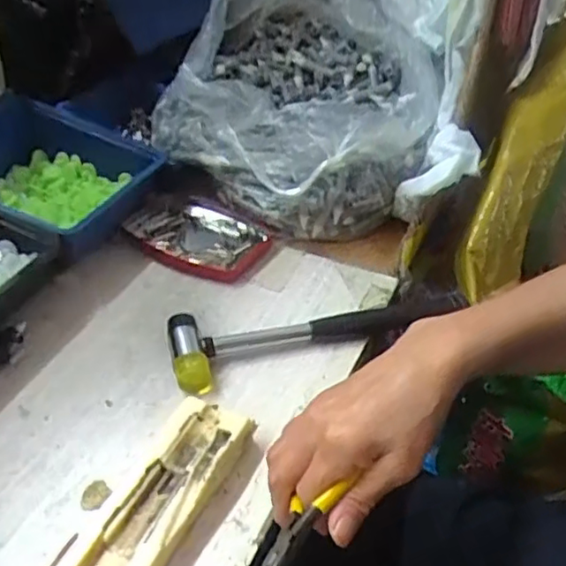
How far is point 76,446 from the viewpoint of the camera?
0.392m

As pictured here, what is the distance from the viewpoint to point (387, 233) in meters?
0.558

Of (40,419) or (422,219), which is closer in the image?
(40,419)

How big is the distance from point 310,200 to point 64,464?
0.917ft

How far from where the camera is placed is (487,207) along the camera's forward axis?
1.743 ft

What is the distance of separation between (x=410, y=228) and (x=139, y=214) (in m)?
0.243

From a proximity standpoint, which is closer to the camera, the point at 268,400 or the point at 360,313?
the point at 268,400

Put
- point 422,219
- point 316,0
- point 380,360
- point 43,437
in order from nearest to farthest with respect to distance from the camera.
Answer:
1. point 380,360
2. point 43,437
3. point 422,219
4. point 316,0

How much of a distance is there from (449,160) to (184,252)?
0.789 ft

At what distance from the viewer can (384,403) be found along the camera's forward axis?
316 millimetres

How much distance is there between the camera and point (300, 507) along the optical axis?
32.7 cm

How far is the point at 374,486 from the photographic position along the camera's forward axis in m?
0.312

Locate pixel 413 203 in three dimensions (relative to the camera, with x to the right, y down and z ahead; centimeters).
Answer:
(11.3, -6.8, 53.7)

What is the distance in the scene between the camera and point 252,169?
53.7cm

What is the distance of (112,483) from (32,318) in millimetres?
163

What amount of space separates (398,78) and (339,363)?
33.6 cm

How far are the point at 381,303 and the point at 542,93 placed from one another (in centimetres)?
24.7

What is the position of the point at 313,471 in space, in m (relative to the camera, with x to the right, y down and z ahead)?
(0.016, 0.099, 0.318)

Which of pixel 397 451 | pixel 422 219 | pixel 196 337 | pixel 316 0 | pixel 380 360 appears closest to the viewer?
pixel 397 451

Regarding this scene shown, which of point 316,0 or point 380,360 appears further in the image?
point 316,0

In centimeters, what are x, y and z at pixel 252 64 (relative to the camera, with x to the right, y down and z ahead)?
(-3.0, -22.8, 67.0)

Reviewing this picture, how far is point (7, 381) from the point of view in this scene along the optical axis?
0.433 meters

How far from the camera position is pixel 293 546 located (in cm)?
29.8
